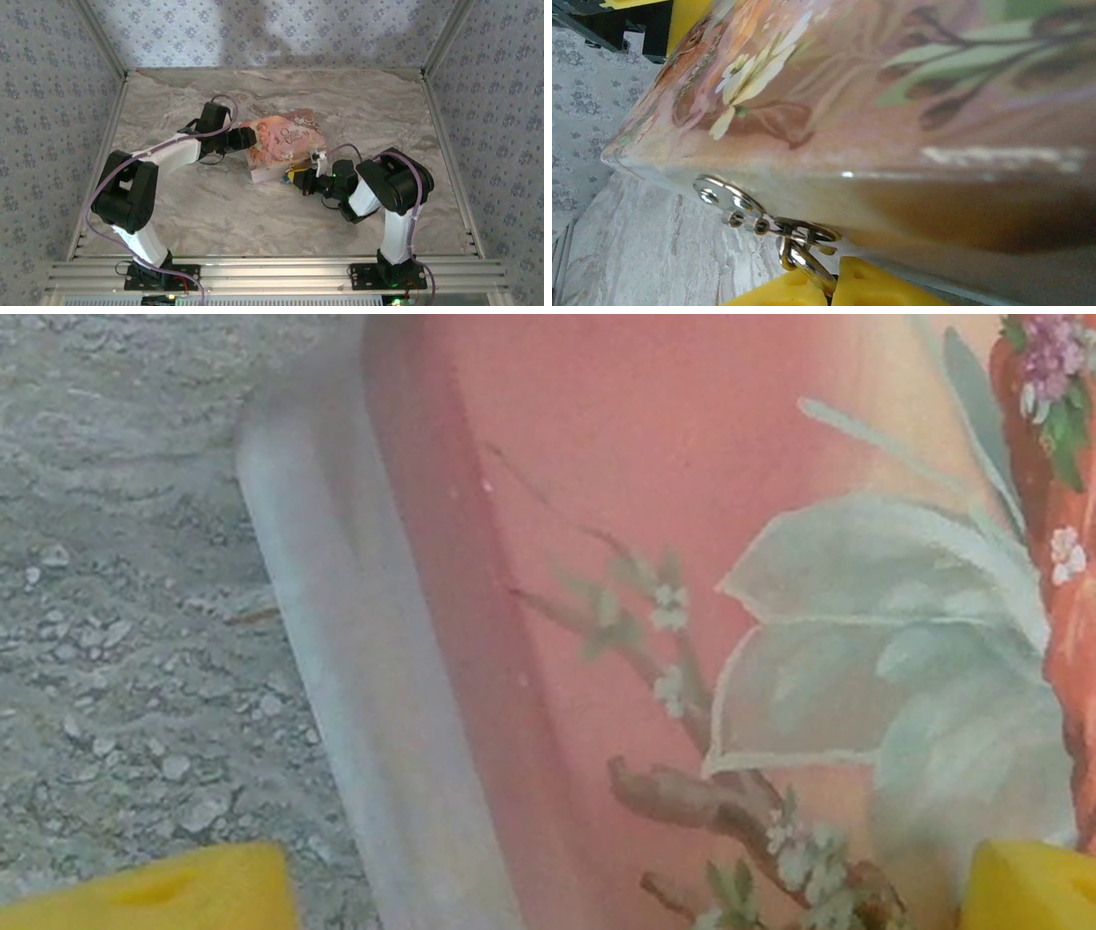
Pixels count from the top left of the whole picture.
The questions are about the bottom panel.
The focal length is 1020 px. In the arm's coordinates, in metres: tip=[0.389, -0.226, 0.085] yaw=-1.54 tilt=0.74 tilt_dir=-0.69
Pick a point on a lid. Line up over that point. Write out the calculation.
Lid: at (858, 570)
Spot straight below the gripper: (624, 902)
Error right in the image: about 0.013 m
Error up in the image: about 0.030 m
Image right, in the arm's axes = (cos(yaw), sin(yaw)) = (cos(-1.54), sin(-1.54)) = (0.031, -1.000)
Image up, in the arm's axes = (-sin(yaw), cos(yaw)) = (1.000, 0.031)
Move = error right * image right + error up * image up = 0.013 * (0.031, -1.000) + 0.030 * (1.000, 0.031) = (0.030, -0.012) m
Target = tip + move = (0.389, -0.226) + (0.030, -0.012) = (0.419, -0.238) m
Distance to move = sqrt(0.030^2 + (-0.012)^2) = 0.032 m
Lined up to begin with (within 0.02 m)? 0.032 >= 0.02, so no
